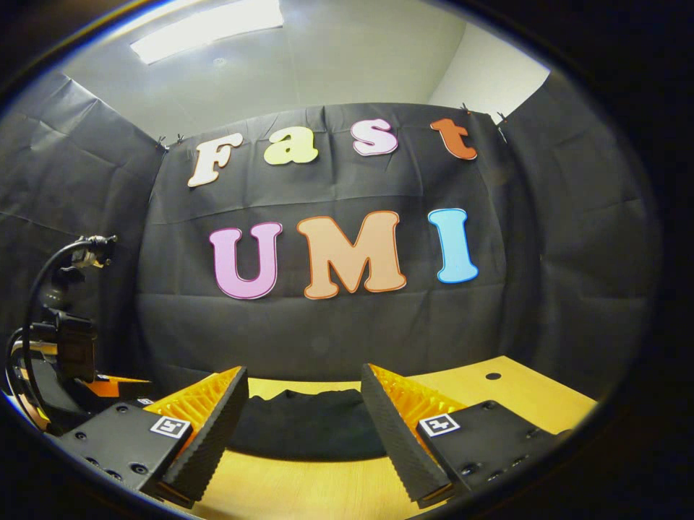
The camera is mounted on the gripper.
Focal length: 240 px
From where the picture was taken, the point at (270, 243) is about 795mm away.
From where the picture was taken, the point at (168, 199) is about 856mm away.
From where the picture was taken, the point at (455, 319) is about 751mm away.
